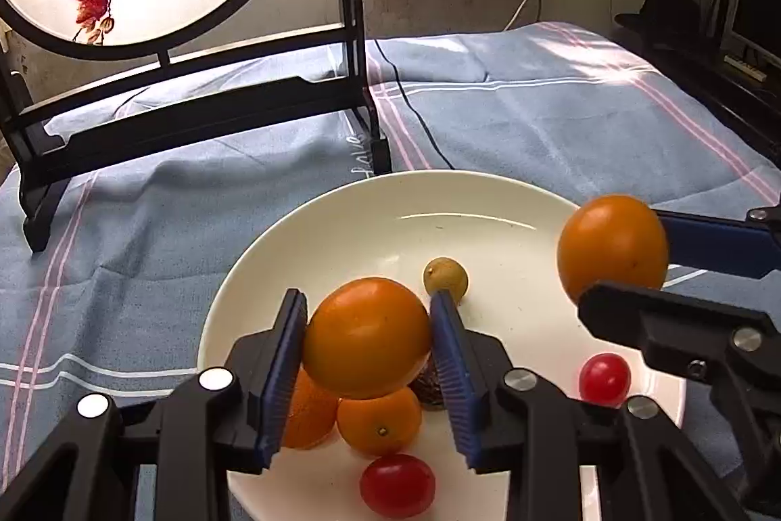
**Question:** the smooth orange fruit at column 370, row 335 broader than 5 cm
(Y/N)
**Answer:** N

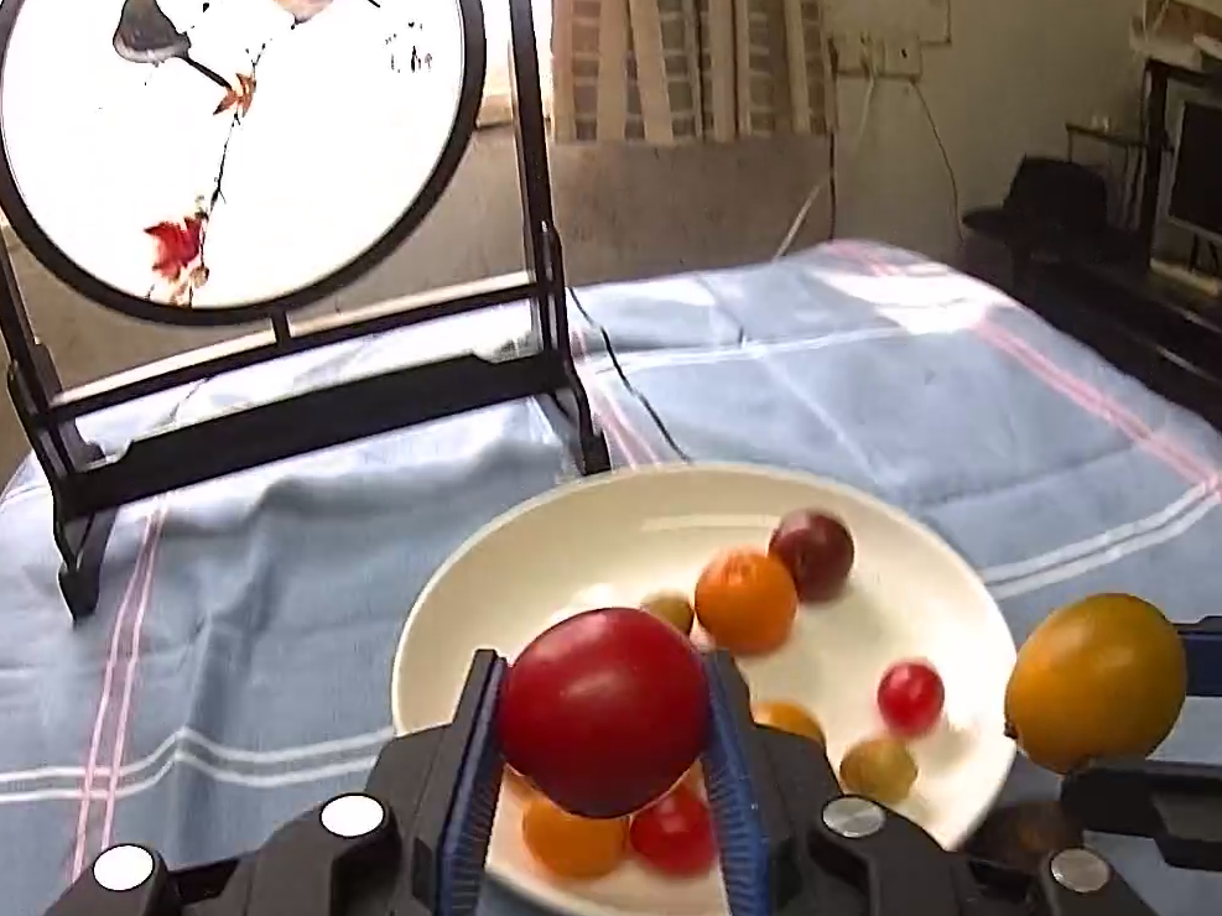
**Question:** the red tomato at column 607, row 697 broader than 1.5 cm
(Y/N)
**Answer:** Y

